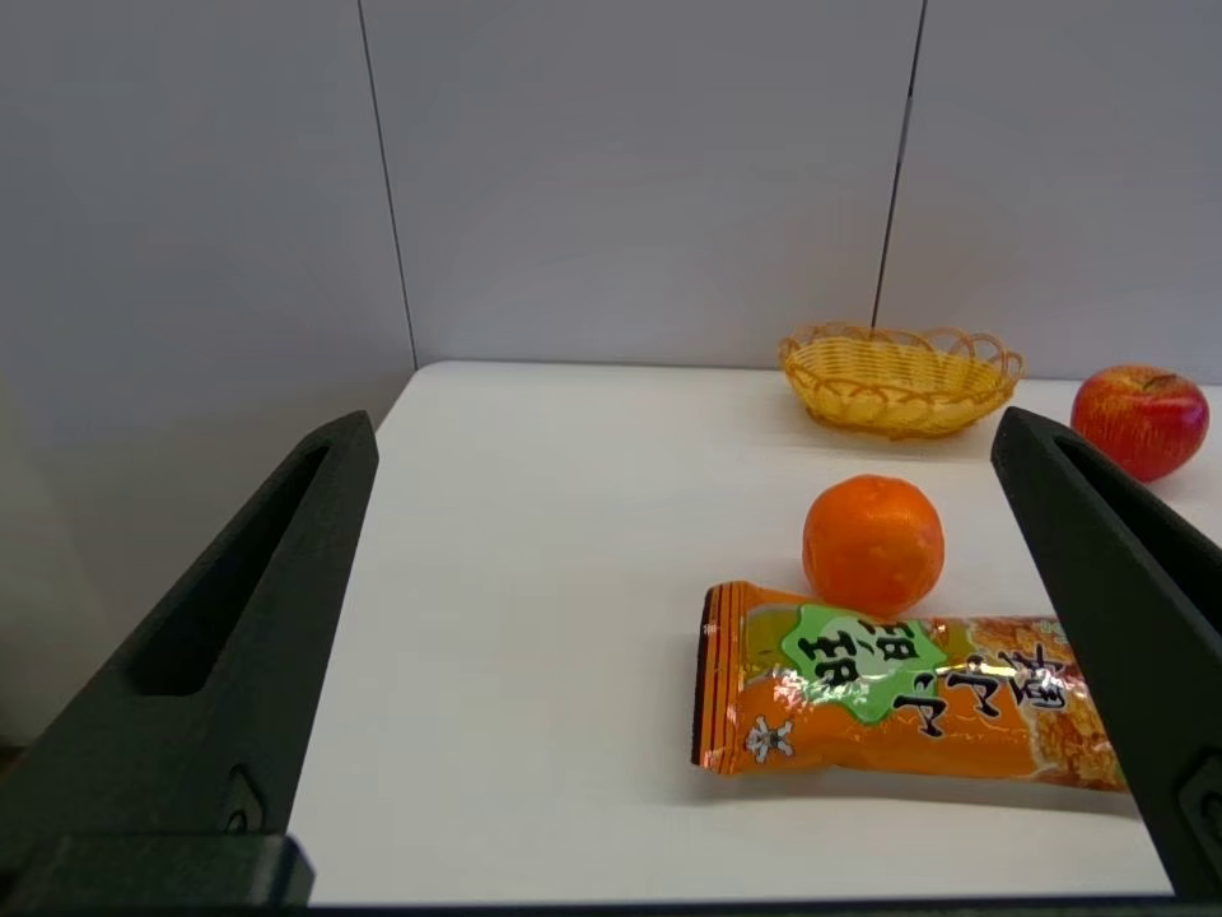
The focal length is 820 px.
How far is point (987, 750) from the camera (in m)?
0.352
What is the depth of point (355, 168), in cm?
65.8
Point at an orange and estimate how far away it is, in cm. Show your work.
Pixel: (873, 536)
Endpoints: (803, 533), (943, 557)
Size in pixels = √((943 − 803)² + (557 − 533)²) = 142 px
Real size ≈ 7.3 cm
Depth = focal length × real size / size in pixels = 820 × 7.3 / 142 = 42.2 cm
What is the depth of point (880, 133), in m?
0.618
